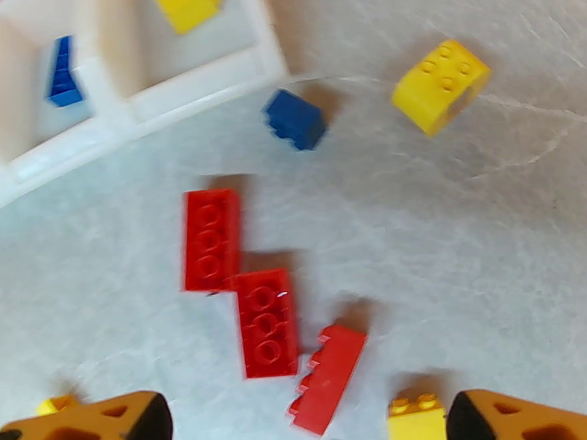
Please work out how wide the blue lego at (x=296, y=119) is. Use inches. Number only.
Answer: 1.1
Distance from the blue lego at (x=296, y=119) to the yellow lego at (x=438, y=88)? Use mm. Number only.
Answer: 89
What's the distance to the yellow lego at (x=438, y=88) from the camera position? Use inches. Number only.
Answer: 10.2
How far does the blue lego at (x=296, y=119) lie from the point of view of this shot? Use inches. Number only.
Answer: 10.9
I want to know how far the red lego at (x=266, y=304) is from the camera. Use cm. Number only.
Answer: 25.9
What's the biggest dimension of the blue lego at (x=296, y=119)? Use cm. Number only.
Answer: 4.1
